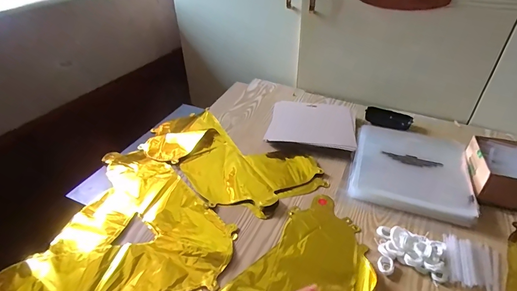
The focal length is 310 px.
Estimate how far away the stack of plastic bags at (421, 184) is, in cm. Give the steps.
Endpoints: (349, 173), (478, 204)
Real size ~ 27.1 cm
Apparent size = sqrt((478 - 349)**2 + (204 - 173)**2) = 133 px
Depth = focal length * real size / apparent size = 310 * 27.1 / 133 = 63.2 cm
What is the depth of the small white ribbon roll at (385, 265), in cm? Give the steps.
Endpoints: (385, 256), (385, 275)
Real size ~ 2.9 cm
Apparent size = 275 - 256 = 19 px
Depth = focal length * real size / apparent size = 310 * 2.9 / 19 = 47.3 cm
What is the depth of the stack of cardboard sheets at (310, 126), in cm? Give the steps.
Endpoints: (265, 133), (356, 144)
Real size ~ 22.3 cm
Apparent size = sqrt((356 - 265)**2 + (144 - 133)**2) = 92 px
Depth = focal length * real size / apparent size = 310 * 22.3 / 92 = 75.1 cm
